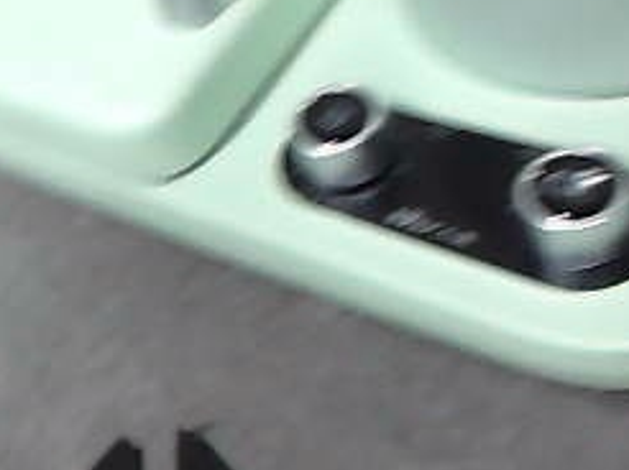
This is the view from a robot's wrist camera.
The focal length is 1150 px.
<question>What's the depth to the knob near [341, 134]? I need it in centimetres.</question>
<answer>40 cm</answer>
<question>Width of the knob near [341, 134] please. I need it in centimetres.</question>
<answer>3 cm</answer>
